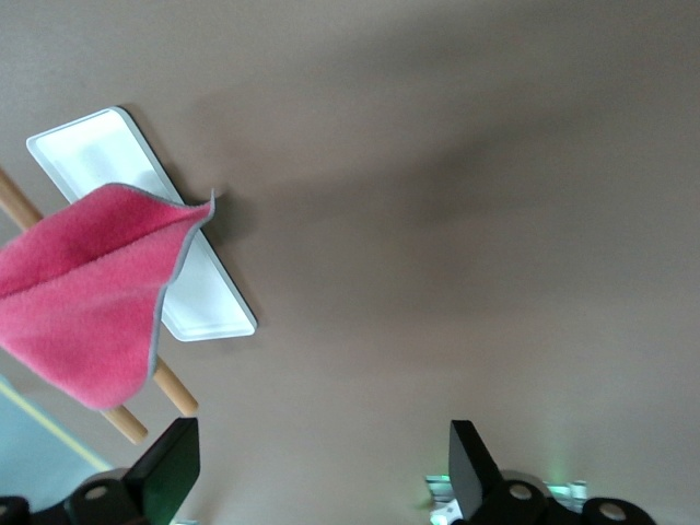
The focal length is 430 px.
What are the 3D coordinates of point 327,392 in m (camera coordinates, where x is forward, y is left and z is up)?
(0.486, 0.030, -0.143)

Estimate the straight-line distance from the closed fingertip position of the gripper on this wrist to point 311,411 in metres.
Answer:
0.371

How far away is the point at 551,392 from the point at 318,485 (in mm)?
386

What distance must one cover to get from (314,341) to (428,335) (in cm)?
11.7

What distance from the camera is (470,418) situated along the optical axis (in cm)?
46.4

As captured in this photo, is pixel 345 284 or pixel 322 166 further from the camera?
pixel 345 284

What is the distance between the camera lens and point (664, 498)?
0.481 m

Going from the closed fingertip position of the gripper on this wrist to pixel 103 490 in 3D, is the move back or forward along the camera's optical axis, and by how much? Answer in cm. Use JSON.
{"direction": "back", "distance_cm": 6.1}

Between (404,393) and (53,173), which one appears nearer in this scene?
(53,173)

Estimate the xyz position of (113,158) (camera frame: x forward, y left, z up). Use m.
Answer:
(0.348, 0.199, 0.090)

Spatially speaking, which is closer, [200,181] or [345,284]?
[200,181]

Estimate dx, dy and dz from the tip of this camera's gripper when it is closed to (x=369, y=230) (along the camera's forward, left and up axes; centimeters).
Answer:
(17.9, -2.3, 9.2)

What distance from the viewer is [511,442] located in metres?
0.475

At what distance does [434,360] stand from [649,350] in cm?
18.4

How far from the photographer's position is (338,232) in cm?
35.1

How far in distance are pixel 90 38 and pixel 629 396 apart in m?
0.537

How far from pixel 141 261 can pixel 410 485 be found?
1.556 ft

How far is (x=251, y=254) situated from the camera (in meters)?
0.384

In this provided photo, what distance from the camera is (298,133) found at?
1.007 feet

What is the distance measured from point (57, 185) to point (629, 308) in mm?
495

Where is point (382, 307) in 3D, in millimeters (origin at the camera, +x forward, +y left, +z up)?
(391, -26, -37)

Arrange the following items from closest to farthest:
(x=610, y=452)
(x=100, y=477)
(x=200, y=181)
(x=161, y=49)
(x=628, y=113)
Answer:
(x=100, y=477) → (x=628, y=113) → (x=161, y=49) → (x=200, y=181) → (x=610, y=452)

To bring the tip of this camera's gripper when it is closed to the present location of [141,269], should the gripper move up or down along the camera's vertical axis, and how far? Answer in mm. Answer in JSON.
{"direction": "up", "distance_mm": 61}

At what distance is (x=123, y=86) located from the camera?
311mm

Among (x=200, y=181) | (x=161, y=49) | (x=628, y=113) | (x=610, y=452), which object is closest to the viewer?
(x=628, y=113)

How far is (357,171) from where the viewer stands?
0.315m

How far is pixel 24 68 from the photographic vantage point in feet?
1.043
